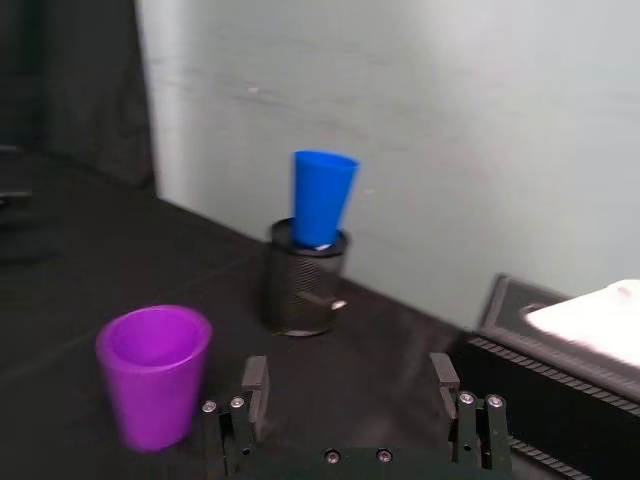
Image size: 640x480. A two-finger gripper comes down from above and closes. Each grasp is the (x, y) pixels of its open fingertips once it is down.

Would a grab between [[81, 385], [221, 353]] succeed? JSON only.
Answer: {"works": true}

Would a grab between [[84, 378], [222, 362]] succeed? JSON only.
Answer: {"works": true}

